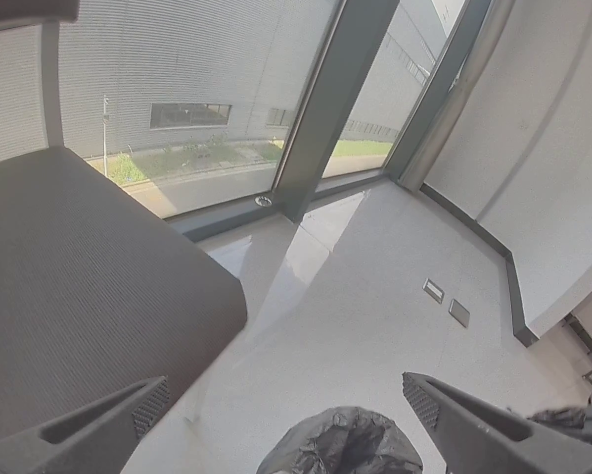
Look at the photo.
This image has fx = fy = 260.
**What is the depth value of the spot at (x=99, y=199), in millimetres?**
216 mm or so.

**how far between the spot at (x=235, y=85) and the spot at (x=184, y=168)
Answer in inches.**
Just about 11.4 in.

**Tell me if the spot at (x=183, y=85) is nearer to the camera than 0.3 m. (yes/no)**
No.

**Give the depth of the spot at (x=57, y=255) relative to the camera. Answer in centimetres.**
It's 15.0 cm away.

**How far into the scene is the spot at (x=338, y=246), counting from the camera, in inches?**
Looks like 45.0 in.

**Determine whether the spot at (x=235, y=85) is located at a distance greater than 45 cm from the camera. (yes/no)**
Yes.

